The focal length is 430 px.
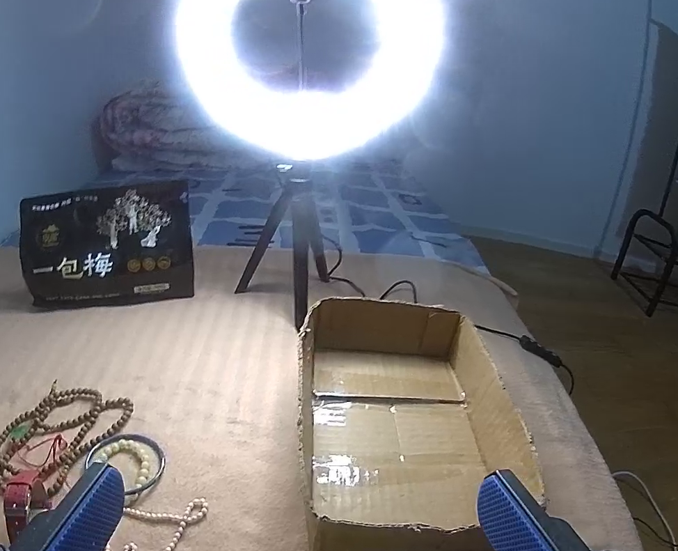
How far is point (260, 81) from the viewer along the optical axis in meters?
0.444

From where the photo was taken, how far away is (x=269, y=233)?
1.788ft

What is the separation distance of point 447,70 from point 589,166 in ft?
2.739

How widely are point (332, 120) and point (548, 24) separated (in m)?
1.692

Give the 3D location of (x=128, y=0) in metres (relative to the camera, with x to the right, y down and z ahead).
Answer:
(-0.699, -1.022, 1.164)

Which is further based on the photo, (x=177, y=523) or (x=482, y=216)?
(x=482, y=216)

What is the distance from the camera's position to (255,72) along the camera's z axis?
17.31 inches

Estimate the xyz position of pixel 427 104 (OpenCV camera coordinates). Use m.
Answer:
(0.376, -0.723, 1.680)

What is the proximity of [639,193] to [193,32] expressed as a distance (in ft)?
7.356

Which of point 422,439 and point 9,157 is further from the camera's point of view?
point 9,157

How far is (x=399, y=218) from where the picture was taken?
0.981 meters

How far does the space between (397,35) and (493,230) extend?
1.681 meters

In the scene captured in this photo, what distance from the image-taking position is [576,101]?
5.399 feet

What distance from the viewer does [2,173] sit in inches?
27.93

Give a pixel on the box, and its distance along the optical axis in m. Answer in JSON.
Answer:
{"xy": [503, 409], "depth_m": 0.344}

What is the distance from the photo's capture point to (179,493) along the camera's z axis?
0.283 meters

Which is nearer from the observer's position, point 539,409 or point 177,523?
point 177,523

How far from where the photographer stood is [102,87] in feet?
3.716
